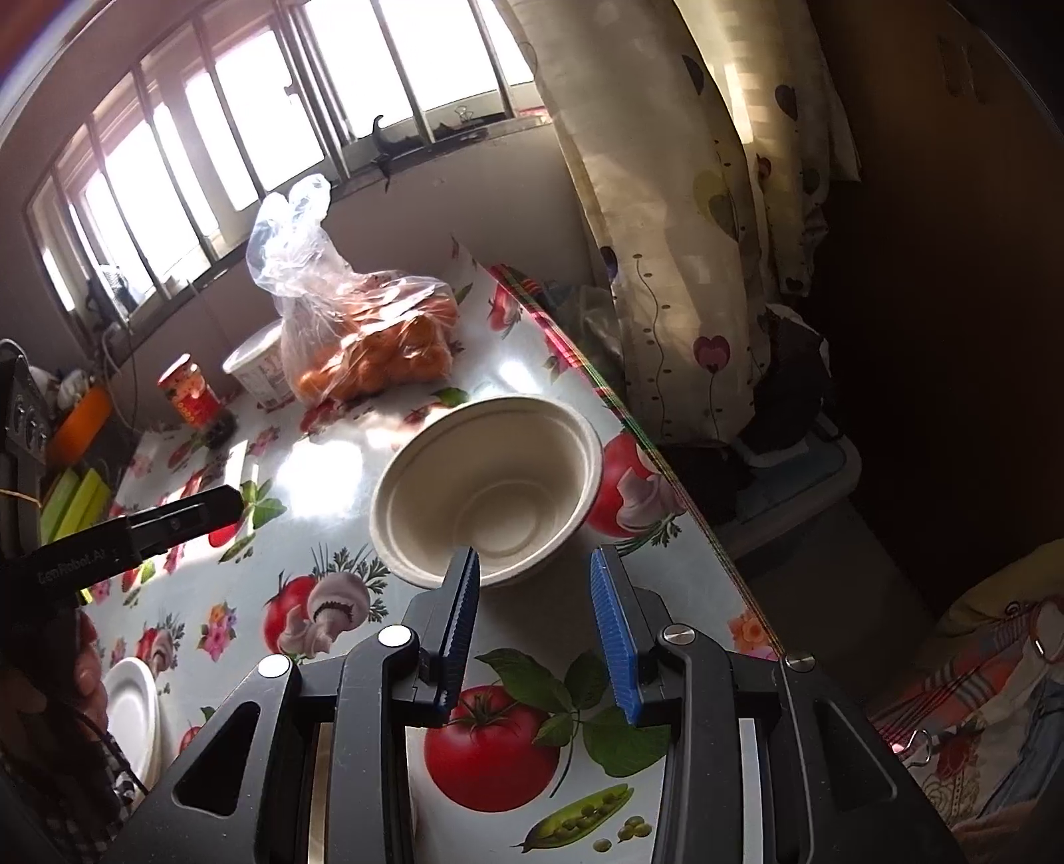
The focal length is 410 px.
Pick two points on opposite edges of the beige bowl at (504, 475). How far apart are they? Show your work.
Actual size ≈ 12.7 cm
Opposite edges: (395, 574), (576, 412)
Size in pixels = √((576 - 395)² + (574 - 412)²) = 243 px
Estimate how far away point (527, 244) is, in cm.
61.2
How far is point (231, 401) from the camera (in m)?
0.58
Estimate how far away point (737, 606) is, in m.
0.17
